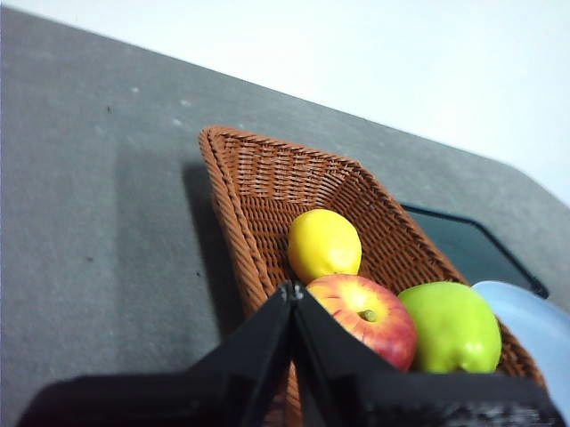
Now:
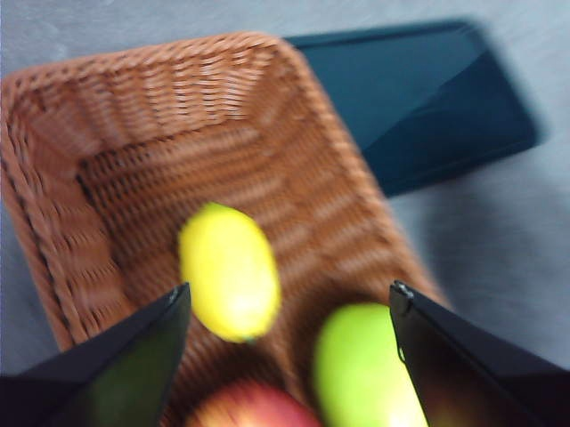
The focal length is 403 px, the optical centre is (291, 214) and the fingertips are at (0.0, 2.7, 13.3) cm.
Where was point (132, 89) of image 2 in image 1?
[269, 159]
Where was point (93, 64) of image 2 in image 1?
[254, 136]
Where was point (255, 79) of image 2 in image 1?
[338, 182]
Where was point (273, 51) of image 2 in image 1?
[353, 167]
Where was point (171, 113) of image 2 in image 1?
[284, 185]
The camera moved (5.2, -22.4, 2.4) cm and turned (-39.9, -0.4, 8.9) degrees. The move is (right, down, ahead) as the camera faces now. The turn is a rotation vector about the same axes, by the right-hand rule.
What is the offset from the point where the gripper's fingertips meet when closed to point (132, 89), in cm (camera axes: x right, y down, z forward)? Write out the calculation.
In image 1: (269, 159)
Lens distortion: small
Corrected for the turn = (269, 159) rotated by (39.9, 0.4, -8.9) degrees = (221, -219)
Disparity in y = -219 - 89 = -308 px
Pixels from centre = -219 - 214 = -433 px
Depth = (focal length * move down - pixels from centre * move ahead) / disparity = (403 * (-22.4) - (-433) * 2.4) / (-308) = (-9027.2 - (-1039.2)) / (-308) = -7988 / (-308) = 25.9 cm
Right of the camera = (x - centre x) * depth / focal length = (132 - 291) * 25.9 / 403 = -10.2 cm
Down from the camera = (y - centre y) * depth / focal length = (89 - 214) * 25.9 / 403 = -8.0 cm
From the fingertips = (right, down, depth) - fingertips = (-10.2, -8.0, 25.9) - (0.0, 2.7, 13.3) = (-10.2, -10.7, 12.6) cm
Between the fingers? no
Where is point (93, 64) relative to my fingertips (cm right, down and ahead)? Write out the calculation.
In image 1: (254, 136)
Lens distortion: small
Corrected for the turn = (254, 136) rotated by (39.9, 0.4, -8.9) degrees = (189, -266)
Disparity in y = -266 - 64 = -330 px
Pixels from centre = -266 - 214 = -480 px
Depth = (focal length * move down - pixels from centre * move ahead) / disparity = (403 * (-22.4) - (-480) * 2.4) / (-330) = (-9027.2 - (-1152)) / (-330) = -7875.2 / (-330) = 23.9 cm
Right of the camera = (x - centre x) * depth / focal length = (93 - 291) * 23.9 / 403 = -11.7 cm
Down from the camera = (y - centre y) * depth / focal length = (64 - 214) * 23.9 / 403 = -8.9 cm
From the fingertips = (right, down, depth) - fingertips = (-11.7, -8.9, 23.9) - (0.0, 2.7, 13.3) = (-11.7, -11.6, 10.6) cm
Between the fingers? no
